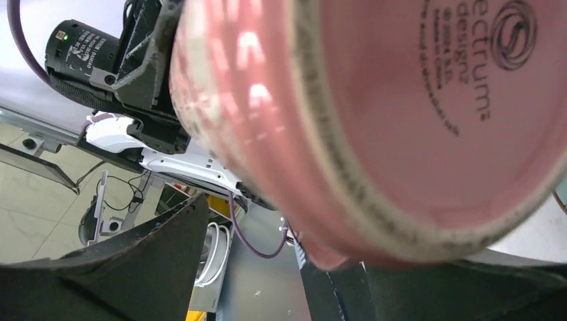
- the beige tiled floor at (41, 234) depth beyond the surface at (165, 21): 209.6 centimeters.
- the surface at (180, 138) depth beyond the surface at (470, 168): 24.3 centimeters.
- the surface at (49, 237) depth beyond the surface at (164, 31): 211.2 centimeters.
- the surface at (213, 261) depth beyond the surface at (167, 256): 71.8 centimeters.
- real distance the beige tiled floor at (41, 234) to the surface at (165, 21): 287.6 centimeters.
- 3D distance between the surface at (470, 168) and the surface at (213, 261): 83.5 centimeters.
